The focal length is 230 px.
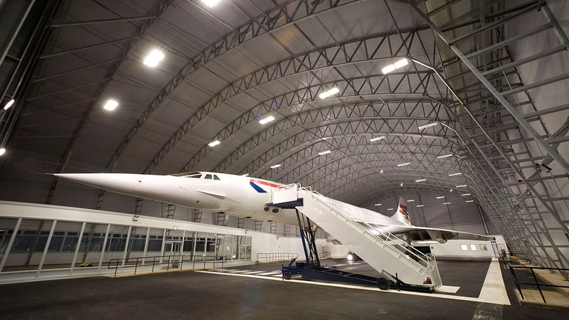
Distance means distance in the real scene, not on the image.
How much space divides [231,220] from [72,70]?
21.2 meters

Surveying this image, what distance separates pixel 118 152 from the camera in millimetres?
18609

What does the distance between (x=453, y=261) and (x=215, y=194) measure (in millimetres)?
26524

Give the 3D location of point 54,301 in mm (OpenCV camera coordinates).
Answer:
(-6408, 3951, 6277)

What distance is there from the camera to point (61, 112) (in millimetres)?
15422

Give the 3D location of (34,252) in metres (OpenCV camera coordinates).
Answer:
(-16.86, 6.26, 15.22)

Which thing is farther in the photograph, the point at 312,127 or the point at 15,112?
the point at 312,127

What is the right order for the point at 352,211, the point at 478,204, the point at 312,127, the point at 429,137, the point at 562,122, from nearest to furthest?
the point at 562,122 < the point at 352,211 < the point at 429,137 < the point at 312,127 < the point at 478,204

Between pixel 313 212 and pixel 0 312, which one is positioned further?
pixel 313 212

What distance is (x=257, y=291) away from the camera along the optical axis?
7.61 metres

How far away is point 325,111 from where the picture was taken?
19438mm

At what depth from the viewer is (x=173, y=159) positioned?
20953 mm

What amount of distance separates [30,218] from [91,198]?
29.2 feet

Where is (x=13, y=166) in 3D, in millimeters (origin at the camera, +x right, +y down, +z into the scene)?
(-18756, 430, 15602)

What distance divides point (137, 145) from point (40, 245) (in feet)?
28.4

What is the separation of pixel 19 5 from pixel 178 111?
44.7 ft

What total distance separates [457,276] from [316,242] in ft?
85.3

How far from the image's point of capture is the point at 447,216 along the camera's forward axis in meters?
41.8

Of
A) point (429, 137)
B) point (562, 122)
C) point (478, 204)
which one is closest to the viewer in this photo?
point (562, 122)

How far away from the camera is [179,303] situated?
6102 mm

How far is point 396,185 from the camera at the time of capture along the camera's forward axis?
42469 millimetres

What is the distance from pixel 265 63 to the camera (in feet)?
46.9

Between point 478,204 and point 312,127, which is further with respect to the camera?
point 478,204
